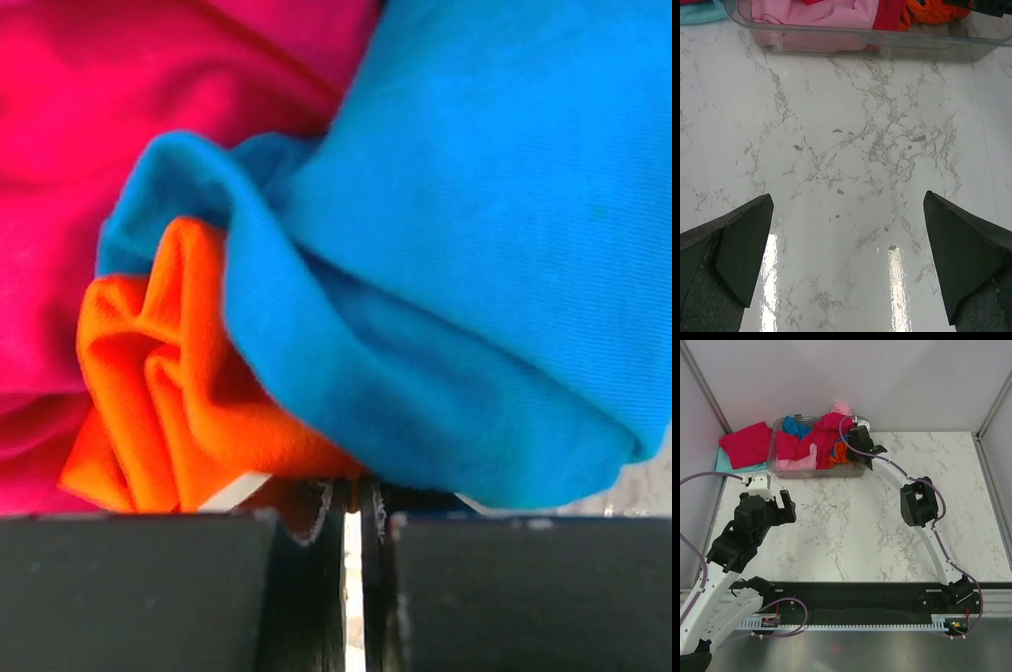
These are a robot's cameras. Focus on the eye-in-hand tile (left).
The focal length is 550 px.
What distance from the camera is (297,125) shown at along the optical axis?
11.9 cm

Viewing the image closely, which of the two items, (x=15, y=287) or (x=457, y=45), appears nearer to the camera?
(x=457, y=45)

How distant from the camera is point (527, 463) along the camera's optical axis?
0.094 meters

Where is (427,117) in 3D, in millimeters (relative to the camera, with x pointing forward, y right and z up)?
(92, 16, 37)

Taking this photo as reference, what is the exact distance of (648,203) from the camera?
0.089 m

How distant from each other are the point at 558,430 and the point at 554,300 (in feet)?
0.076

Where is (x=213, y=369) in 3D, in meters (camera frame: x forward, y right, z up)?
(0.101, -0.022, -0.006)

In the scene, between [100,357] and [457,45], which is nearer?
[457,45]

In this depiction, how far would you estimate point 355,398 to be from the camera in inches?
3.61

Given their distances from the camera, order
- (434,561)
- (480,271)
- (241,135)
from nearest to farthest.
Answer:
(434,561), (480,271), (241,135)

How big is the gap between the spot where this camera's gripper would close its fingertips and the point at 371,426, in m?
0.057

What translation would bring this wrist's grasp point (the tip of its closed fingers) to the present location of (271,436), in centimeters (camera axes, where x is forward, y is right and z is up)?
(-5.2, -1.7, 0.3)

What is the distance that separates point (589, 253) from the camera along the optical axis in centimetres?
8.9

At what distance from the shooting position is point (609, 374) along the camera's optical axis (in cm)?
8.9

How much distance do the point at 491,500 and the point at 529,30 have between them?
8.3 cm

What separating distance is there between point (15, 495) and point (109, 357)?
6.0cm

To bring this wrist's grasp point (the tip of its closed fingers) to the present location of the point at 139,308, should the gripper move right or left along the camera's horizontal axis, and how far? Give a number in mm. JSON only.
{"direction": "left", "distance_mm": 45}

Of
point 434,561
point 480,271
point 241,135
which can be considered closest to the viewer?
point 434,561

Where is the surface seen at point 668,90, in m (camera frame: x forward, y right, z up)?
(0.091, 0.057, 0.043)

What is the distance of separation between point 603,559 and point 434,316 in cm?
6.4

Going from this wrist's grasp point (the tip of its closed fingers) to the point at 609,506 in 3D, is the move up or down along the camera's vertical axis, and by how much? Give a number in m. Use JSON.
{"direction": "down", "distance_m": 0.032}

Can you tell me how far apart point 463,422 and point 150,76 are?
92mm

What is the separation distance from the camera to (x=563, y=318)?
3.48 inches

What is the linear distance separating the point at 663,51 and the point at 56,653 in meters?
0.116

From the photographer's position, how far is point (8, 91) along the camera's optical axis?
0.113 m

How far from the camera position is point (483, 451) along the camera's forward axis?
0.092 m

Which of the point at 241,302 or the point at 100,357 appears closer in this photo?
the point at 241,302
